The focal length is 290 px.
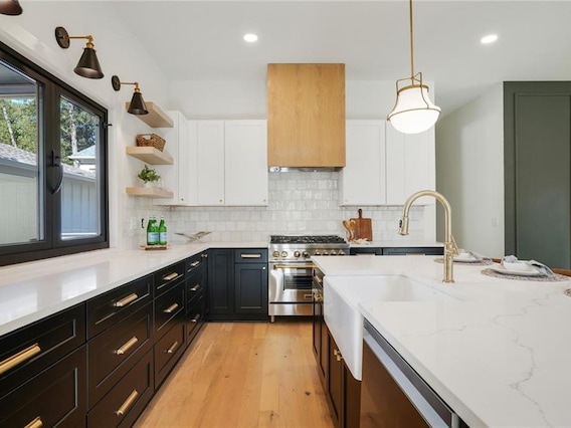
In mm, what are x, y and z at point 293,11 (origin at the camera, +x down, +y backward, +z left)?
(-1758, -2545, -62)

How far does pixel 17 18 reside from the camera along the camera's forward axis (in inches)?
58.4

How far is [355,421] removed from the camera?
45.2 inches

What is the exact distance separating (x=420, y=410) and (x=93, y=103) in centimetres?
279

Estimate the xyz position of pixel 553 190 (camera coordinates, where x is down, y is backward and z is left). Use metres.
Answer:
(-0.30, -3.88, -3.40)

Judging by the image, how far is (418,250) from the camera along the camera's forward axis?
335cm

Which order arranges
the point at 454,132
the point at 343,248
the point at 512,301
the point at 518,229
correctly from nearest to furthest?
the point at 512,301 → the point at 343,248 → the point at 518,229 → the point at 454,132

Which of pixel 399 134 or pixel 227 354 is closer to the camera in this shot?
pixel 227 354

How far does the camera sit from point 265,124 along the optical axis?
351cm

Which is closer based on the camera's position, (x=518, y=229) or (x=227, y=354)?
(x=227, y=354)

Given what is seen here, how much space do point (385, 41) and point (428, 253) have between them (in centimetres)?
232

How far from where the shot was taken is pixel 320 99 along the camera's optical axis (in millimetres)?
3392

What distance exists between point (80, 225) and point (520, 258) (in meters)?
4.91

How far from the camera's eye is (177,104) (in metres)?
3.75

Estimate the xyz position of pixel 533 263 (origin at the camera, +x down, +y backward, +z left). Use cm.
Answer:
(24, -146, -118)

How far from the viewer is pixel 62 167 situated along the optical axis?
188 centimetres

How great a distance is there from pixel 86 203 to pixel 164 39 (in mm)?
1814

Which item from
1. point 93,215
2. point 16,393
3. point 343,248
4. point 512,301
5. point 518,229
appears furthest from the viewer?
point 518,229

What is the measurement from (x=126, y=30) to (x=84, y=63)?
1.20 metres

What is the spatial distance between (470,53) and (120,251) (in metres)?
4.11

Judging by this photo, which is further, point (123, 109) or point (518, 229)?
point (518, 229)

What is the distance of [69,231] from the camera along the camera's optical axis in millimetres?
1984

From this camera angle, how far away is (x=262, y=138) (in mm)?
3507
